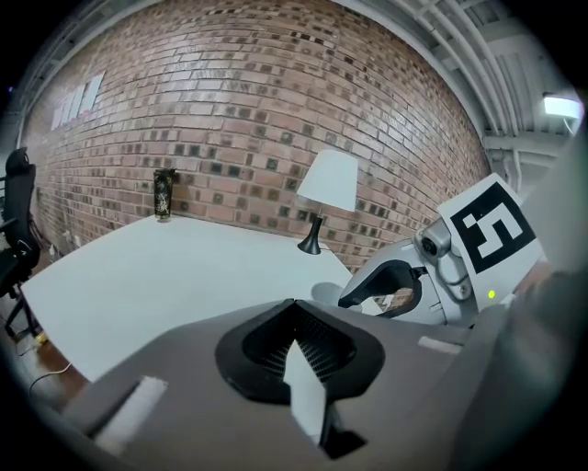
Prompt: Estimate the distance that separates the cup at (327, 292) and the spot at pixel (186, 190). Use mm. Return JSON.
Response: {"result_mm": 662}

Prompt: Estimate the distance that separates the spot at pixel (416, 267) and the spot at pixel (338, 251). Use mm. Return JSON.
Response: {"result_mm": 620}

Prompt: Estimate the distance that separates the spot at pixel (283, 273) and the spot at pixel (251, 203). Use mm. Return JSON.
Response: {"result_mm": 347}

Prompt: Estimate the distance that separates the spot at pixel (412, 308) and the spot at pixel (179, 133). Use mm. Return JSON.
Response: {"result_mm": 837}

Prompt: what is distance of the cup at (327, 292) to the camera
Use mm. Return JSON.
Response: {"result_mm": 331}

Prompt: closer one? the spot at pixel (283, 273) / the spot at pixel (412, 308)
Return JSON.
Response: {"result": "spot at pixel (412, 308)"}

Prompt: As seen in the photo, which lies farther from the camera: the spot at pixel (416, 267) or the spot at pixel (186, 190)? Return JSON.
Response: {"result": "spot at pixel (186, 190)"}

